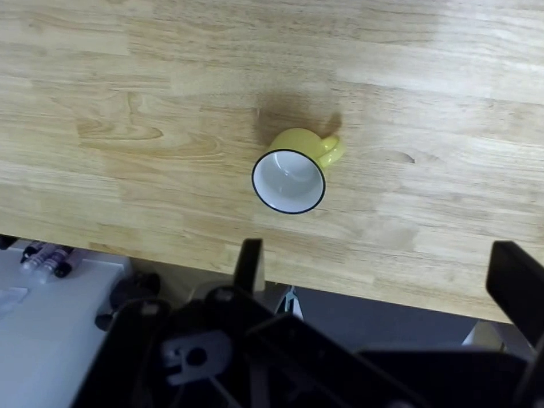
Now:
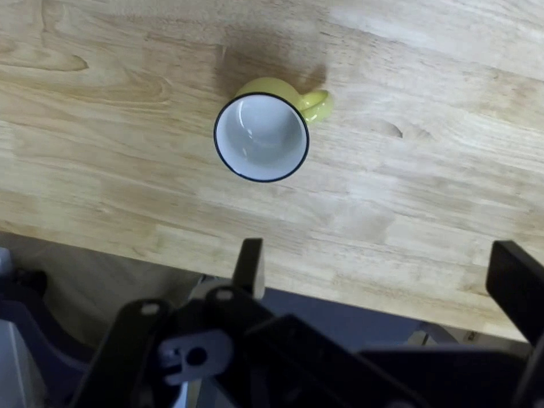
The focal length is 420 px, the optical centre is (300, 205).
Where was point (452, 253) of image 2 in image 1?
[479, 256]
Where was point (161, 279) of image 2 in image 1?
hidden
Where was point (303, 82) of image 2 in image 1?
[323, 128]
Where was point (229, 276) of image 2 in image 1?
[287, 282]
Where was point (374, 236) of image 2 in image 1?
[404, 245]
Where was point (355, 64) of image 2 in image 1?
[364, 110]
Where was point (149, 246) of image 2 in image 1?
[222, 261]
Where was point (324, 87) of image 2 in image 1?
[340, 130]
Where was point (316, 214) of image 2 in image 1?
[351, 230]
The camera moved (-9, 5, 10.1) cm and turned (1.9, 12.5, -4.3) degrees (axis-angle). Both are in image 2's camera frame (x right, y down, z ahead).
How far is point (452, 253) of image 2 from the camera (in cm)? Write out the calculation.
Match in image 1: (479, 256)
Lens distortion: small
Corrected for the turn = (479, 256) rotated by (-1.9, -12.5, 4.3) degrees = (375, 276)
Shift in x = 375 - 452 = -77 px
Pixels from centre = 375 - 300 = 75 px
Depth = (focal length * move right - pixels from centre * move ahead) / shift = (420 * (-9) - 75 * 10.1) / (-77) = (-3780 - 757.5) / (-77) = -4537.5 / (-77) = 58.9 cm
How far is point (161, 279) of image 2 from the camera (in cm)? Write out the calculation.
Match in image 1: hidden, so can't triangulate
Depth by eye: about 156.2 cm
